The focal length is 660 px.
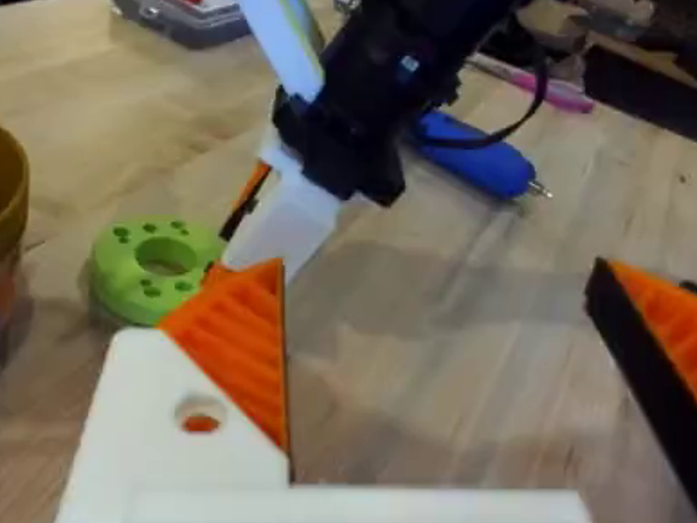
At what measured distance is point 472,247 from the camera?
0.537m

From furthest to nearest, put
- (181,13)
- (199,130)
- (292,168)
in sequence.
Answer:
(181,13)
(199,130)
(292,168)

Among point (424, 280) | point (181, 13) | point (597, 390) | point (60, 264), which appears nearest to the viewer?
point (60, 264)

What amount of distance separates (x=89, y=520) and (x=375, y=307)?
0.360 m

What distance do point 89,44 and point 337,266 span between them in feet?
1.243

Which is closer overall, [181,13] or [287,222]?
[287,222]

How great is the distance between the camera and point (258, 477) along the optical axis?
3.83 inches

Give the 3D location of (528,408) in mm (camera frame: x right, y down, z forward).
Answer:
(108, 89, 411)

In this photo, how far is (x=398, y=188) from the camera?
31.4 centimetres

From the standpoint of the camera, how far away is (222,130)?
574 millimetres

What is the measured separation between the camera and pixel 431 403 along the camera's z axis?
0.390 metres

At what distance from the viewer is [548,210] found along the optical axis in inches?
24.59

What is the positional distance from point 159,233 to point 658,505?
328 millimetres

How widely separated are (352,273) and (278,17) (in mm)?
219

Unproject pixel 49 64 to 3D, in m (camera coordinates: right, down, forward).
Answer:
(-0.279, -0.184, 0.587)

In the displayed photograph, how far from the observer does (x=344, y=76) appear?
0.294 m

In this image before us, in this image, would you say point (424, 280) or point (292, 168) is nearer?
point (292, 168)

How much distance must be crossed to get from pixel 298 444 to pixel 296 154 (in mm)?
148

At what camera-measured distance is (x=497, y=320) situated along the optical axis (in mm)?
471

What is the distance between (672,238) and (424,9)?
0.465 metres

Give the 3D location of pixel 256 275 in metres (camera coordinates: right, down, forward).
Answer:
(-0.022, 0.003, 0.158)

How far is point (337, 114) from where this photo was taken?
11.82 inches

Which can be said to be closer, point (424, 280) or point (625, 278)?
point (625, 278)
